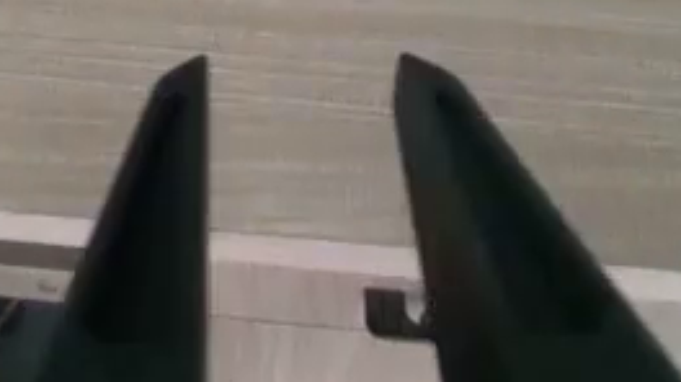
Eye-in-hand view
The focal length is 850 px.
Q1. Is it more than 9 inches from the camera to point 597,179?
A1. yes

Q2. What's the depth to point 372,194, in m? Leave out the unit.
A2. 0.363

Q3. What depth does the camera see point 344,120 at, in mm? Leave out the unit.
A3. 377

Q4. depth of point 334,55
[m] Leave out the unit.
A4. 0.392

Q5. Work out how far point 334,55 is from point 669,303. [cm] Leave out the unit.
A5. 19.1

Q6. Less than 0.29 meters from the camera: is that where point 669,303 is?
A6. no

